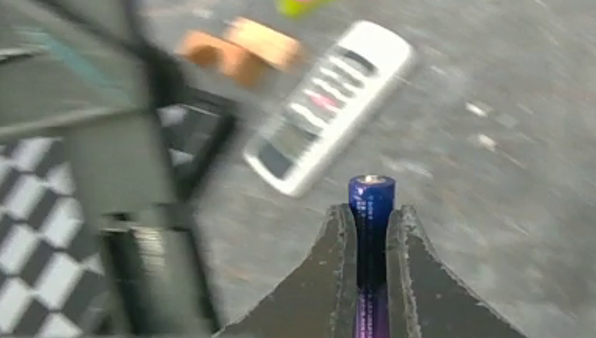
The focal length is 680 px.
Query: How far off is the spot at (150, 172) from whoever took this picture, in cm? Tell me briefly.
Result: The spot at (150, 172) is at a depth of 20.7 centimetres.
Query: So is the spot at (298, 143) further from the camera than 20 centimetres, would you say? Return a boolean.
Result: True
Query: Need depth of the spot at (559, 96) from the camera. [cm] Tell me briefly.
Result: The distance from the camera to the spot at (559, 96) is 38.3 centimetres.
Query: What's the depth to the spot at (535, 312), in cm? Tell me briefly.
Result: Looking through the camera, the spot at (535, 312) is about 33.7 centimetres away.
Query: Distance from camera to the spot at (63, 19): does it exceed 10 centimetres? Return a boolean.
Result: True
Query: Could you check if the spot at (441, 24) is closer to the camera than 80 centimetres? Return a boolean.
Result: True
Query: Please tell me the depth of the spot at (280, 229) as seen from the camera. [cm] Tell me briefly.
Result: The z-distance from the camera to the spot at (280, 229) is 46.0 centimetres.
